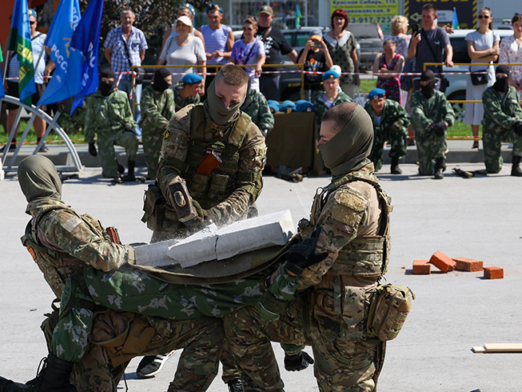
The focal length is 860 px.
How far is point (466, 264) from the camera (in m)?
7.96
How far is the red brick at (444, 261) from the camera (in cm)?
800.8
